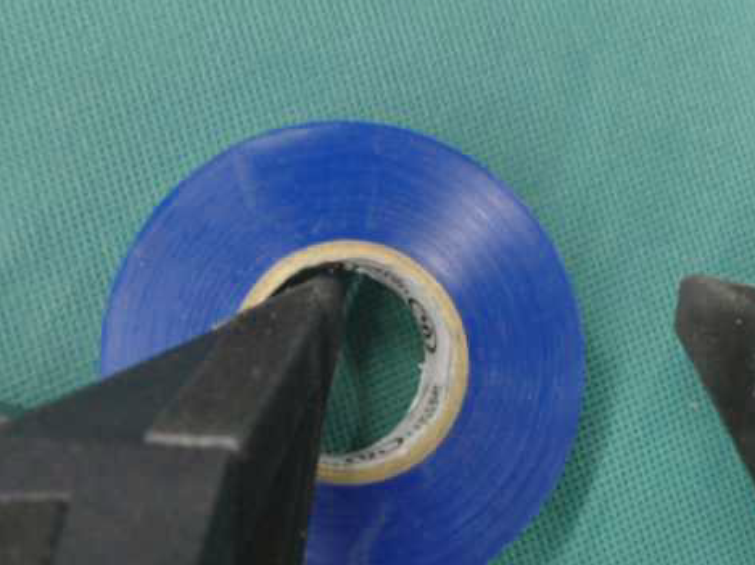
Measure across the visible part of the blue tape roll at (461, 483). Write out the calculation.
Real size ≈ 7.3 cm
Edge pixels: (206, 162), (520, 532)
Apparent size = √((520 − 206)² + (532 − 162)²) = 485 px
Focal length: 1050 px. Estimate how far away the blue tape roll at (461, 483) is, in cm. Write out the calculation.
Distance from the camera = focal length × real size ÷ apparent size = 1050 × 7.3 ÷ 485 = 15.8 cm
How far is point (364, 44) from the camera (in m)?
0.180
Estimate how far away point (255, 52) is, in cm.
17.7
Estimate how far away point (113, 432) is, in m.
0.090
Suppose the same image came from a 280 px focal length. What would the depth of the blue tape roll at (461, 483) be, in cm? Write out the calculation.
Distance from the camera = focal length × real size ÷ apparent size = 280 × 7.3 ÷ 485 = 4.2 cm
